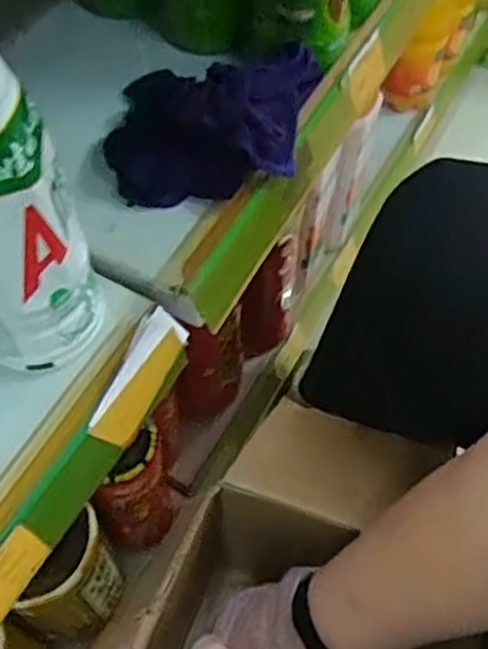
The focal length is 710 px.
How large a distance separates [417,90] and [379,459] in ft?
1.778

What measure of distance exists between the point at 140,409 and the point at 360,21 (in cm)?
32.8

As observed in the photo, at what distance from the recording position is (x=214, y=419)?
70.3 centimetres

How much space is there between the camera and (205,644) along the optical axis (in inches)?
14.56

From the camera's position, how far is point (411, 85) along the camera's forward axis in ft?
3.017

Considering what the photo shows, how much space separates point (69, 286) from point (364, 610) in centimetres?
24.5

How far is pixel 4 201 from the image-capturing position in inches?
10.25

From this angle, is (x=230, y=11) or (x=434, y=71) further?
(x=434, y=71)

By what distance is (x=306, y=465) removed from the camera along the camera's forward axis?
0.609 meters

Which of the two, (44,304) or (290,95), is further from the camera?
(290,95)

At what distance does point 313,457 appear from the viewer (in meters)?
0.608

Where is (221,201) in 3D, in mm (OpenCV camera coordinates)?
(-13, -73, 416)

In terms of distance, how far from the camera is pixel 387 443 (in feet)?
1.984

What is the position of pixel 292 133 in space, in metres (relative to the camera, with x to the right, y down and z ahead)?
(0.030, -0.116, 0.429)

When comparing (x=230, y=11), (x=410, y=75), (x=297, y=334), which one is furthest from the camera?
(x=410, y=75)

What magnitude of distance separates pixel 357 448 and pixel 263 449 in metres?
0.080

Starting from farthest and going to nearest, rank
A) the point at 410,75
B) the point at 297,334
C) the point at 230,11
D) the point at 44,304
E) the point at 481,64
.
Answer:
the point at 481,64 → the point at 410,75 → the point at 297,334 → the point at 230,11 → the point at 44,304

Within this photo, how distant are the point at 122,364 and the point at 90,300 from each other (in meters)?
0.037

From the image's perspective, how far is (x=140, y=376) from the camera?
373mm

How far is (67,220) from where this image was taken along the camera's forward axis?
11.97 inches

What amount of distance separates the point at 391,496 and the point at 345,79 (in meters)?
0.343

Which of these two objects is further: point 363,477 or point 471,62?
point 471,62

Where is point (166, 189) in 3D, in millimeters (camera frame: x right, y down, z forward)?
(-46, -80, 419)
